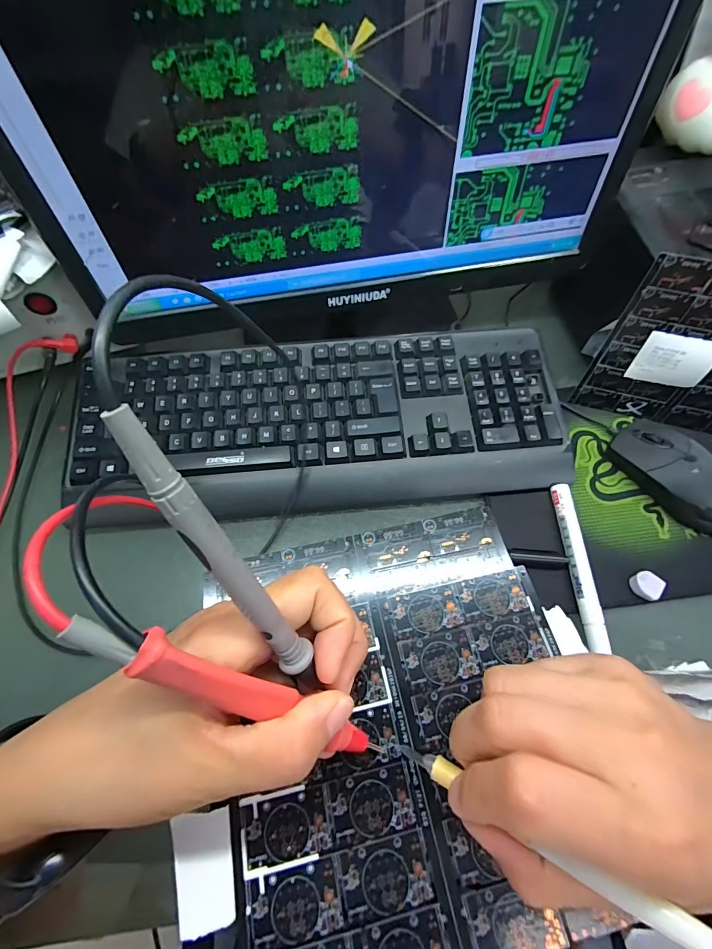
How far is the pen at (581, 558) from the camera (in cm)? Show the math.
Opposite edges: (557, 483), (601, 653)
Real size across the line of sight ≈ 14.2 cm
Size in the image = √((601 - 557)² + (653 - 483)²) = 176 px
Focal length ≈ 400 px
Distance = focal length × real size / size in the image = 400 × 14.2 / 176 = 32.3 cm
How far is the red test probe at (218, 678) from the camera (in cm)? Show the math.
Opposite edges: (61, 631), (378, 748)
Real size across the line of sight ≈ 12.3 cm
Size in the image = √((378 - 61)² + (748 - 631)²) = 338 px
Distance = focal length × real size / size in the image = 400 × 12.3 / 338 = 14.6 cm
